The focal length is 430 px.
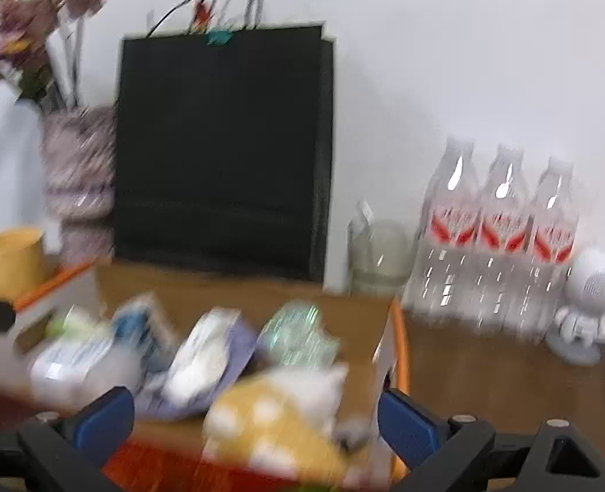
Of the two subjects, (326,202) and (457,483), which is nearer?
(457,483)

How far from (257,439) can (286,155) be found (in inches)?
11.09

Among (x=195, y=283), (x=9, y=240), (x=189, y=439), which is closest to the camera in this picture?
(x=189, y=439)

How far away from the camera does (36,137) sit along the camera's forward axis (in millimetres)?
645

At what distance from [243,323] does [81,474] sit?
36.6 centimetres

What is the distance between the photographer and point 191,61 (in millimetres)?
437

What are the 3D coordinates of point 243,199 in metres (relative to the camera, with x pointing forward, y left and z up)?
(0.459, 0.063, 0.050)

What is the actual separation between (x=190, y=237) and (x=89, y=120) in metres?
0.206

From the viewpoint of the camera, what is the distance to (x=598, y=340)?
495mm

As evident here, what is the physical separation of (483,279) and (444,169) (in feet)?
0.449

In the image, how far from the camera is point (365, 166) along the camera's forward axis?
20.95 inches

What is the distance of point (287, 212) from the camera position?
446 millimetres

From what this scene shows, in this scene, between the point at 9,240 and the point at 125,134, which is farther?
the point at 9,240

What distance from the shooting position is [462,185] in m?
0.464

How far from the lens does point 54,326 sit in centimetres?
35.0

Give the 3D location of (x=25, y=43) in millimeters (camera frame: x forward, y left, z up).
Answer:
(372, 299, 238)

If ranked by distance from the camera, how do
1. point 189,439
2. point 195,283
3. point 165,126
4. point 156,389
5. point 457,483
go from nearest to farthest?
point 457,483
point 189,439
point 156,389
point 195,283
point 165,126

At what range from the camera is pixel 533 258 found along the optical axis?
0.455 meters

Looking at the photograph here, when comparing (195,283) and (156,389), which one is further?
(195,283)

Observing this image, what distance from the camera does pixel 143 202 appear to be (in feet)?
1.600

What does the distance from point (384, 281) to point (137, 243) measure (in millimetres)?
301

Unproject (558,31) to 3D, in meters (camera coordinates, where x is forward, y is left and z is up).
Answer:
(0.414, -0.318, 0.269)

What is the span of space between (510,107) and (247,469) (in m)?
0.480
